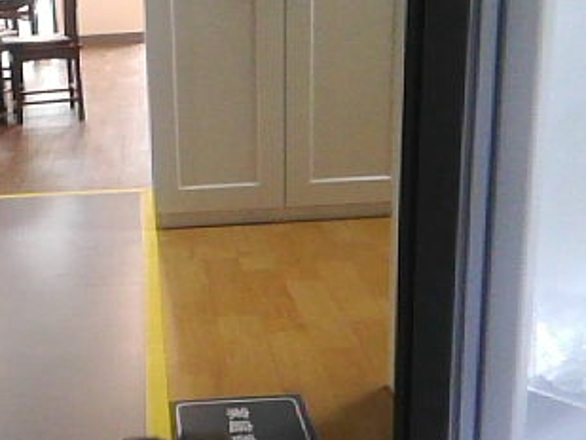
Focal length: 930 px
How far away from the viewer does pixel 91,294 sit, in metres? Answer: 2.80 m
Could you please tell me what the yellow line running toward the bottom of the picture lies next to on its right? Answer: It lies next to the light wood-look floor.
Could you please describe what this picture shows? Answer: It shows an indoor room with a pale panelled cabinet on a wood-look floor, yellow lines on the floor, dark wooden furniture in the background, a dark vertical frame on the right and a dark object with white markings at the bottom.
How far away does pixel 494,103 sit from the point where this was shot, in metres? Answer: 0.68 m
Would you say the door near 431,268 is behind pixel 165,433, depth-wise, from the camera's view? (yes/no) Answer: No
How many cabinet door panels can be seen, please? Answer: Two panels
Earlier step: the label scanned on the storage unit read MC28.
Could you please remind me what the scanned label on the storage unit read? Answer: MC28
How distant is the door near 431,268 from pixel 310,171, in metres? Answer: 2.72 m
